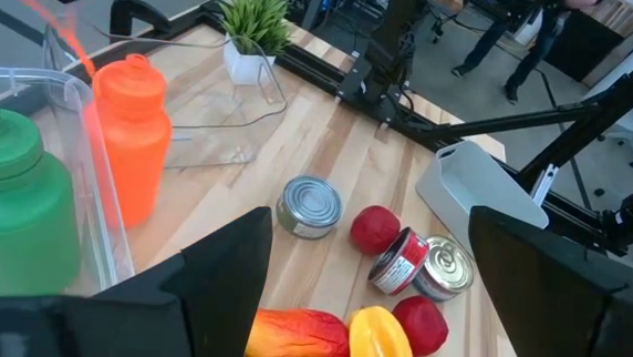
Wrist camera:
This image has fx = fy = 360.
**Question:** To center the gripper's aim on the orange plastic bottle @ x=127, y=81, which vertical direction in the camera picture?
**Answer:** That's a move up.

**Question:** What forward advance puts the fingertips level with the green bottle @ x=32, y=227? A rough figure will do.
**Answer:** 12 cm or so.

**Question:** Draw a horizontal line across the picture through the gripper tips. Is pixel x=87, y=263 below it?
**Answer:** Yes.

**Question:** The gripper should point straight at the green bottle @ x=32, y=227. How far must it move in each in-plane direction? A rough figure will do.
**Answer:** I'd say 22 cm to the left and 7 cm down.

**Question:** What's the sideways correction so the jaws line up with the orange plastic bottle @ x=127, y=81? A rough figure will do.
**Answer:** Should be 18 cm to the left.

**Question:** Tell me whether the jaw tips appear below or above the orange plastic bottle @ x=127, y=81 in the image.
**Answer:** In the image, the jaw tips are below the orange plastic bottle @ x=127, y=81.

